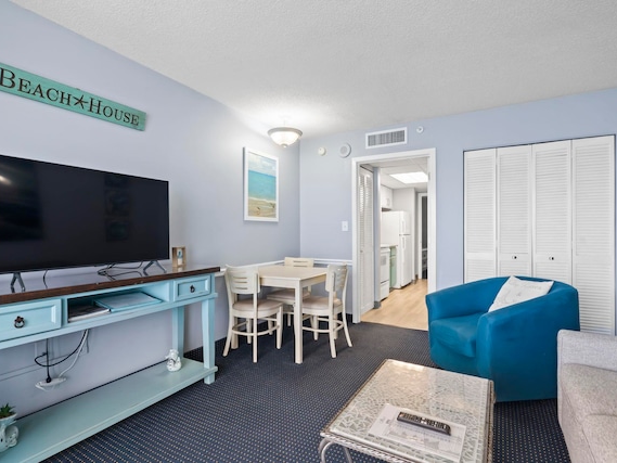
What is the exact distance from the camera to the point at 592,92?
10.6 ft

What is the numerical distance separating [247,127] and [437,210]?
2426mm

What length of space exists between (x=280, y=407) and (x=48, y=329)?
58.2 inches

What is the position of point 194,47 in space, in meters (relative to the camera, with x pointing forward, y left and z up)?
(2.40, 0.84, 1.35)

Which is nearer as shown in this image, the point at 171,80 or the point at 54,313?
the point at 54,313

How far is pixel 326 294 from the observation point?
465 cm

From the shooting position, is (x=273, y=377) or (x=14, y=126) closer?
(x=14, y=126)

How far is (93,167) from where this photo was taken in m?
2.35

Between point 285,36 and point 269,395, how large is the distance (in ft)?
8.42

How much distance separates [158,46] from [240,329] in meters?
2.83

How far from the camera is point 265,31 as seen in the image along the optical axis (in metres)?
2.22

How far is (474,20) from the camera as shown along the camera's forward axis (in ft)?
6.97

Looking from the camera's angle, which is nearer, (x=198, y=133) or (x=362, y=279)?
(x=198, y=133)

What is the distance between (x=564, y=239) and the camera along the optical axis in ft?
11.0

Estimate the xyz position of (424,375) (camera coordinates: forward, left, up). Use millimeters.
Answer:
(1847, -645, -804)

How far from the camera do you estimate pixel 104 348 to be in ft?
7.83

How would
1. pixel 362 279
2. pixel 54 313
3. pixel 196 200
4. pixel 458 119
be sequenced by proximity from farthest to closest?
1. pixel 362 279
2. pixel 458 119
3. pixel 196 200
4. pixel 54 313

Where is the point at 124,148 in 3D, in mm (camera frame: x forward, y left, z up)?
(2541, 1441, 652)

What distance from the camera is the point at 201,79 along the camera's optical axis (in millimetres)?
2914

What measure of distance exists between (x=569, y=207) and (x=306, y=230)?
302 centimetres

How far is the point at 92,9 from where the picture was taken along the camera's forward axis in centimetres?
198

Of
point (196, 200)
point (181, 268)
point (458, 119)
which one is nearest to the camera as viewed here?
point (181, 268)

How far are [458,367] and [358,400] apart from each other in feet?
4.67
